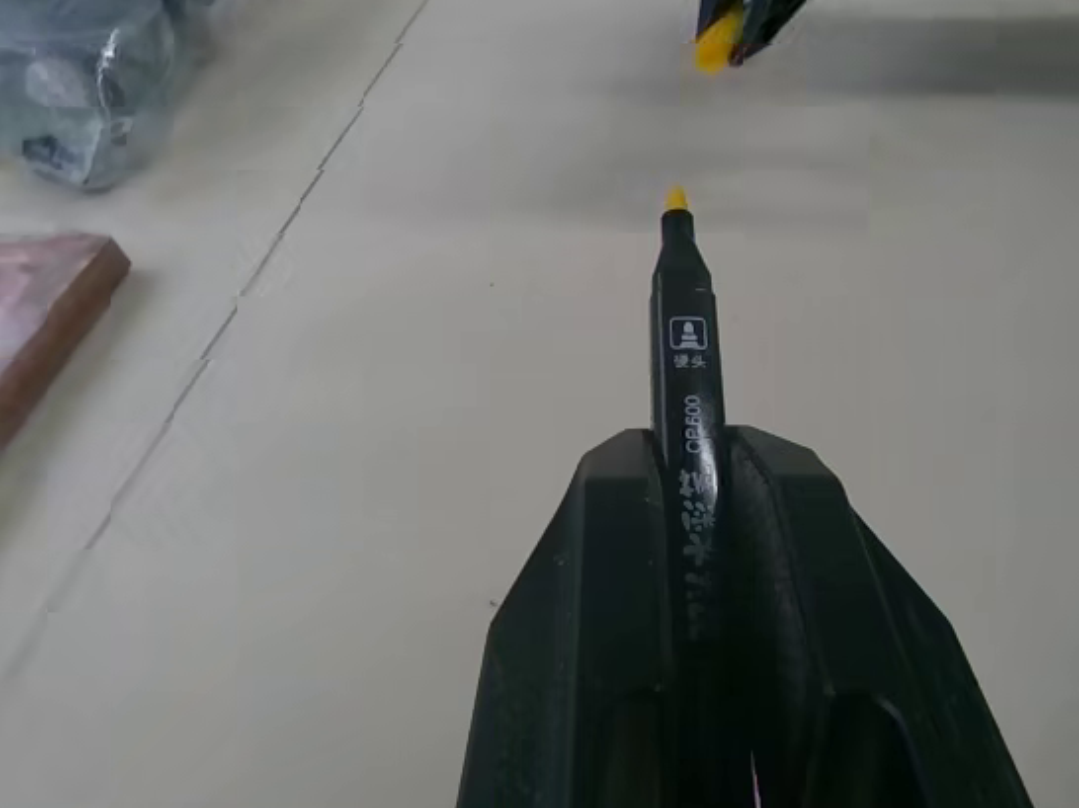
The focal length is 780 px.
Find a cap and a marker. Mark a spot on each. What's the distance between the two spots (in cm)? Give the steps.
Cap: pixel (716, 50), depth ≈ 28.5 cm
Marker: pixel (686, 340), depth ≈ 10.1 cm
Offset in the image plane ≈ 12.3 cm
Depth offset = 28.5 − 10.1 = 18.4 cm
Distance = √(offset in the image plane² + depth offset²) = √(12.3² + 18.4²) = 22.1 cm
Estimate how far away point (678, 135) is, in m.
0.32
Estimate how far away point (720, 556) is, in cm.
8.1
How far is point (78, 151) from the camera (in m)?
0.33
